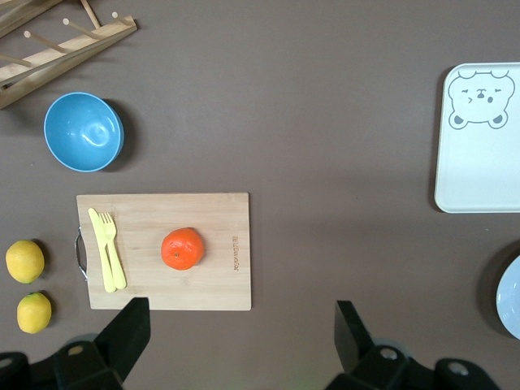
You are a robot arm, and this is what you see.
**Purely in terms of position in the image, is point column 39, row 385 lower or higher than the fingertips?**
In the image, point column 39, row 385 appears lower than the fingertips.

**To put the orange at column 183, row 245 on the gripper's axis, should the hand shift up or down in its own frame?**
The gripper should go down.

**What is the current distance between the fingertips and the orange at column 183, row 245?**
The gap is 40.8 cm.

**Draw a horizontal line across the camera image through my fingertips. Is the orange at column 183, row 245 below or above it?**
The orange at column 183, row 245 appears above the fingertips in the camera image.

